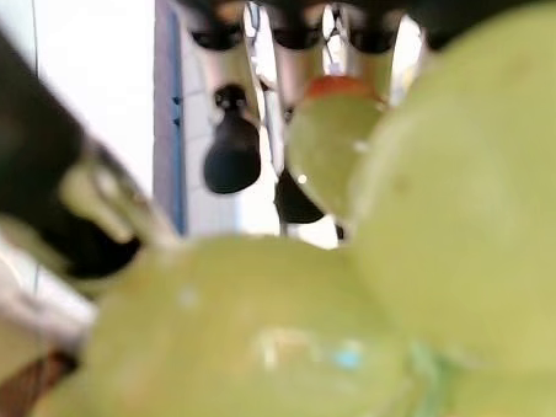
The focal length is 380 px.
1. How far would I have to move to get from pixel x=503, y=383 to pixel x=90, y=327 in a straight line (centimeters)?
6.6
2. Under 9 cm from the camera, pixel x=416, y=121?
Yep.
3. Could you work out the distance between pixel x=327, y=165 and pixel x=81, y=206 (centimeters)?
4.9
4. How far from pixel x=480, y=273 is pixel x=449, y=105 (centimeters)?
2.7
